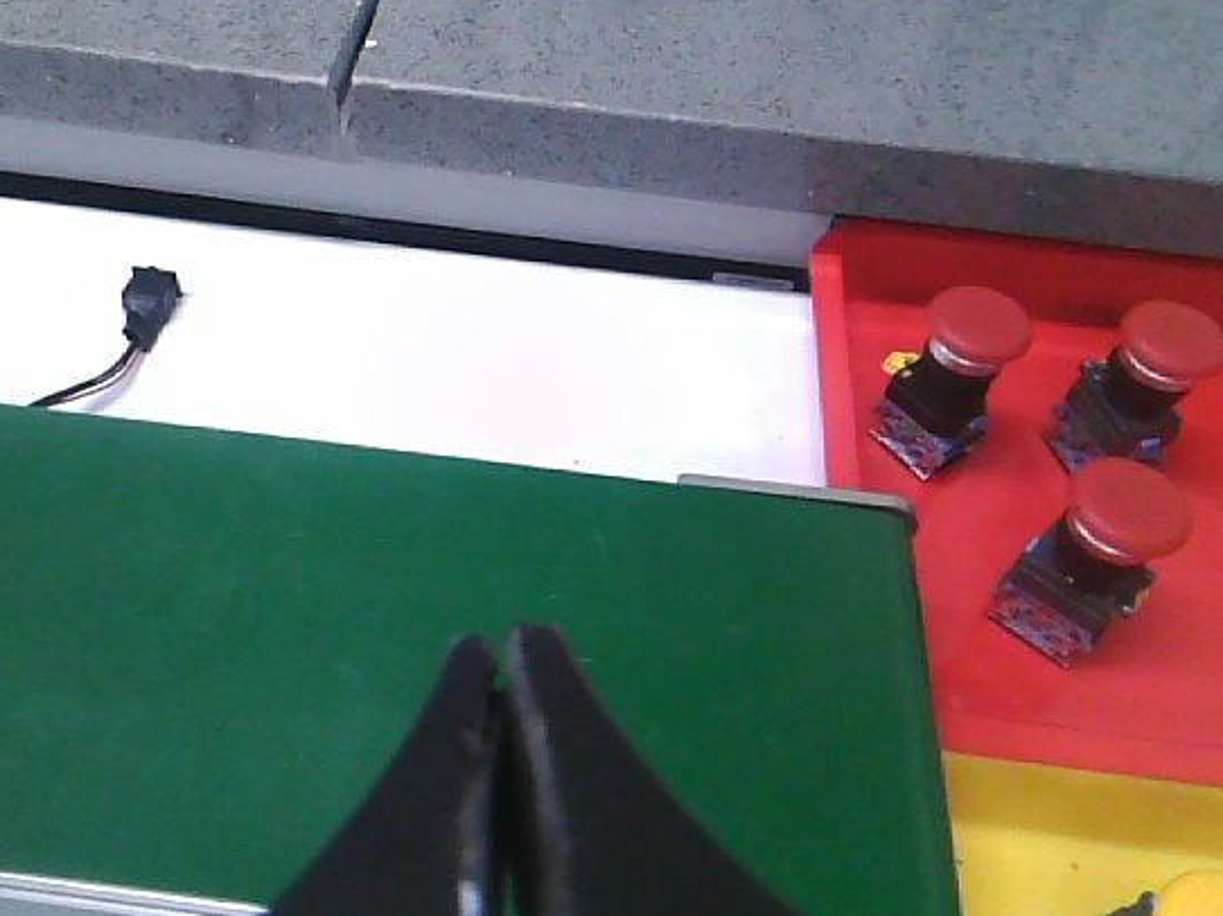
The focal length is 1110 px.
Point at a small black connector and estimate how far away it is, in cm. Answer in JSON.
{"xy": [152, 294], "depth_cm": 49.2}
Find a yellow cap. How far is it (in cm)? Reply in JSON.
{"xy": [1190, 903], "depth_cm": 24.4}
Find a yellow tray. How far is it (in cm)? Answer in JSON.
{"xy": [1059, 847], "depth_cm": 36.6}
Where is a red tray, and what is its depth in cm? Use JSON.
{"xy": [1140, 707], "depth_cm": 39.6}
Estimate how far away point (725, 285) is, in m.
0.530
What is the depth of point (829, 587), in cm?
34.8
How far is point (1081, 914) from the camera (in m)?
0.354
